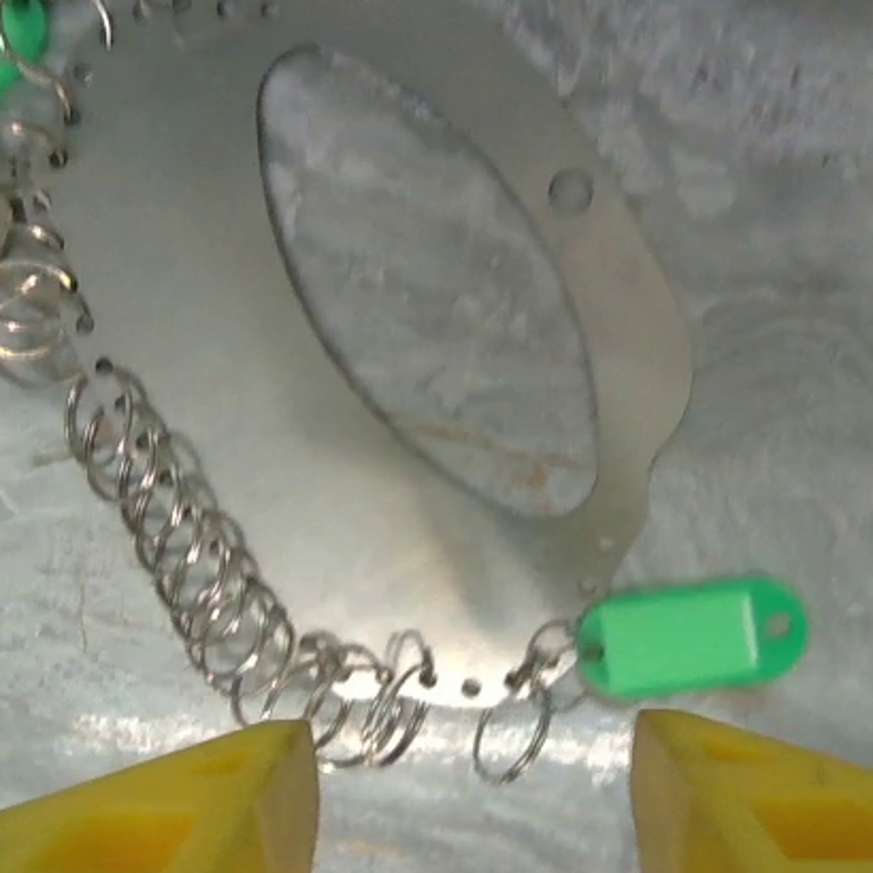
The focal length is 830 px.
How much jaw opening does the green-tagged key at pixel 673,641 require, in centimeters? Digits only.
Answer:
2.2
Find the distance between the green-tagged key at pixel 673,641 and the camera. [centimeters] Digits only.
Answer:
17.6
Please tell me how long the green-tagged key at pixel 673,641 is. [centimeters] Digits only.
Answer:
4.9
